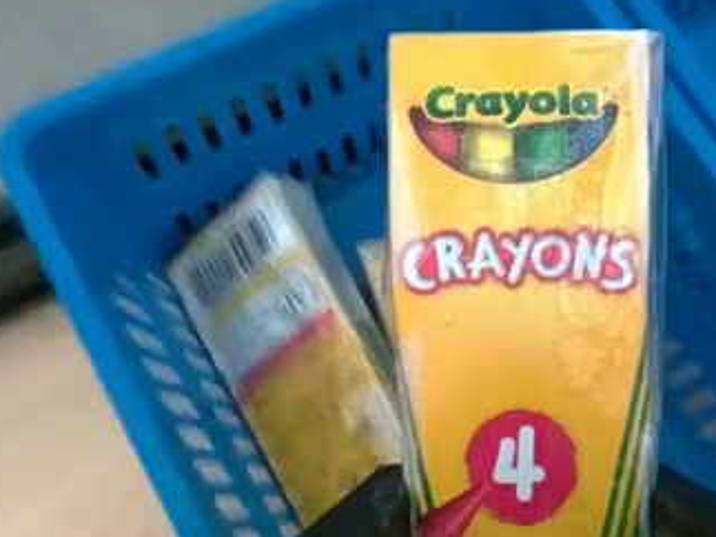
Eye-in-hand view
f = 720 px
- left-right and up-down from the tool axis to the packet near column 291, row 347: left 4.4 cm / up 0.7 cm
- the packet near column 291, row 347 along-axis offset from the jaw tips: 4.8 cm
